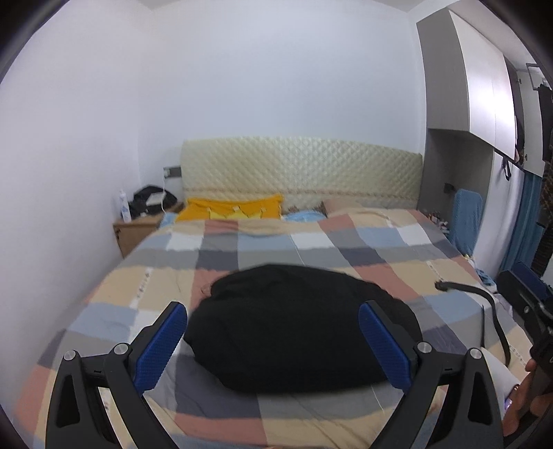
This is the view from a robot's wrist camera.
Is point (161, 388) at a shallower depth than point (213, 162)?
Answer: Yes.
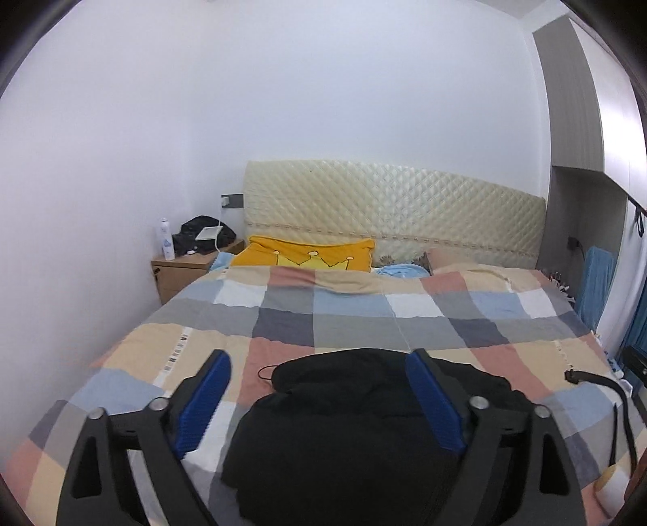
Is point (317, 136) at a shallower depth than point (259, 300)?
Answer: No.
